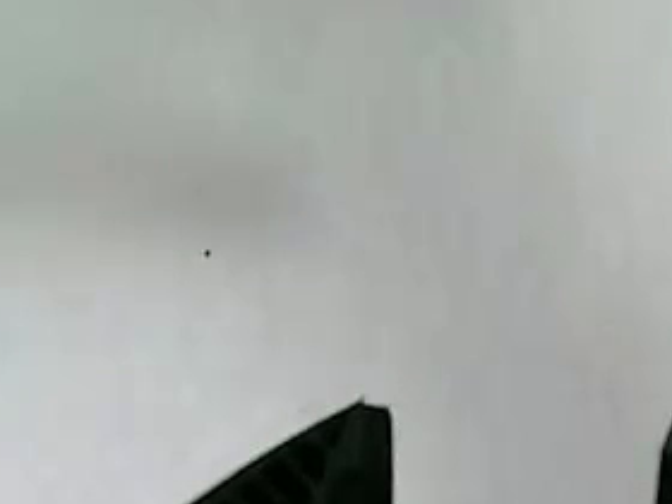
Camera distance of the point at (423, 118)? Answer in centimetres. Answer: 15.9 centimetres
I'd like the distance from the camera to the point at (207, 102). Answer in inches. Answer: 6.3 inches
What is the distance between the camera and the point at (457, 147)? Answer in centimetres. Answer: 16.0 centimetres
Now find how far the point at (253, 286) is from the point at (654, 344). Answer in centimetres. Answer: 6.5 centimetres
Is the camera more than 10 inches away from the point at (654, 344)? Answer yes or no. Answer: no
